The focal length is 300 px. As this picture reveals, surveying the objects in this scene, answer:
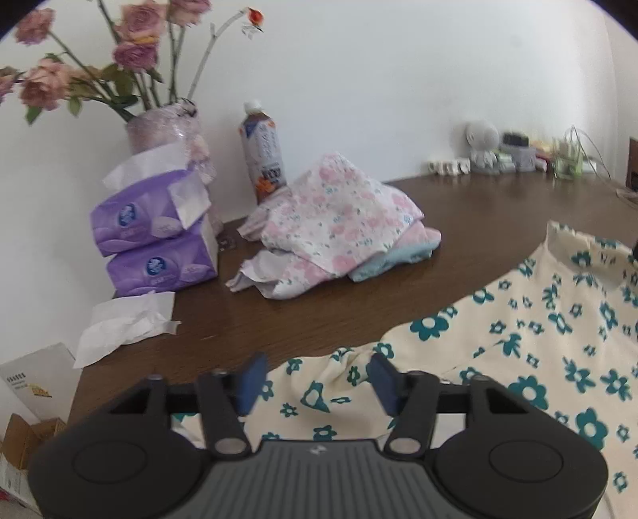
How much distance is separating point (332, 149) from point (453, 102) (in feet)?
1.12

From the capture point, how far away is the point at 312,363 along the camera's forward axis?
190 mm

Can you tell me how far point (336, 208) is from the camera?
35.5 centimetres

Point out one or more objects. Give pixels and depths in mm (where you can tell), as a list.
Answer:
- wall [515,86]: 564 mm
- dried pink roses [44,86]

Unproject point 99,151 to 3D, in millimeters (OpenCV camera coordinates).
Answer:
(-418, -262, 406)

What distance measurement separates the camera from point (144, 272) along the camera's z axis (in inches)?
12.42

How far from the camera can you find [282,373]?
18.7cm

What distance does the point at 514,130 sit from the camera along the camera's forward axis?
2.091 feet

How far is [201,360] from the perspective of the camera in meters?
0.24

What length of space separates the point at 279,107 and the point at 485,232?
419 mm

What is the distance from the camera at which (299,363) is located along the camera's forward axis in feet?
0.63

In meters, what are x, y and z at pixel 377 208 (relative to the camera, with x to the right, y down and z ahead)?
(0.067, -0.091, 0.327)

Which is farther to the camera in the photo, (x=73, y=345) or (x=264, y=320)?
(x=73, y=345)

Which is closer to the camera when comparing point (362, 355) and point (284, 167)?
point (362, 355)

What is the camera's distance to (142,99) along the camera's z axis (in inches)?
12.21

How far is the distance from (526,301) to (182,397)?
27.7 centimetres

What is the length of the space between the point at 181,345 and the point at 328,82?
52.7 centimetres

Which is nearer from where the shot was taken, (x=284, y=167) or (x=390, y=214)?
(x=390, y=214)
